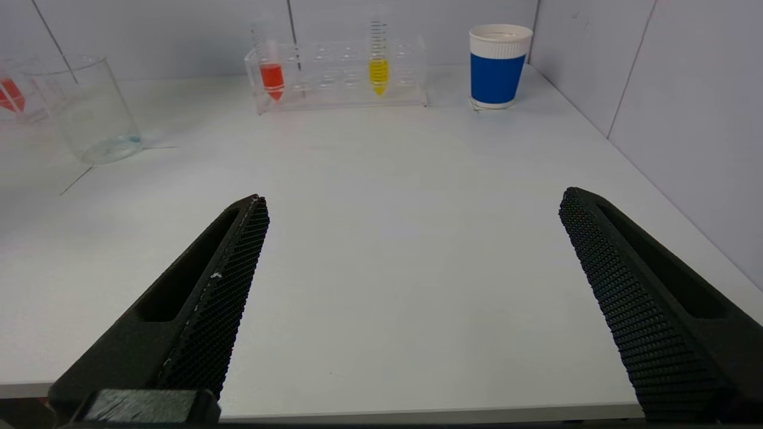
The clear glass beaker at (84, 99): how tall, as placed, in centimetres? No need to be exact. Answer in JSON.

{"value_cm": 10}

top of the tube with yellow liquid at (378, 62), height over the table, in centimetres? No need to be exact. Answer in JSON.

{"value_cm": 8}

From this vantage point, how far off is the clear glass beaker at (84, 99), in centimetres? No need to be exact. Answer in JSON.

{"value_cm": 40}

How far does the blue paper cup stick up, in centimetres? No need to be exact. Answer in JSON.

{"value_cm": 9}

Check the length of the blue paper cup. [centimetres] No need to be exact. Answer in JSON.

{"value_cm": 11}

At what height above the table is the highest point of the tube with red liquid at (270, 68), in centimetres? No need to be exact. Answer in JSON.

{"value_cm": 7}

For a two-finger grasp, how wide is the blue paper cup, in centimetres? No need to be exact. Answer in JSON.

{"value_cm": 6}

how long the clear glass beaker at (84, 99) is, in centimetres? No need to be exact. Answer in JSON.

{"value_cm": 11}

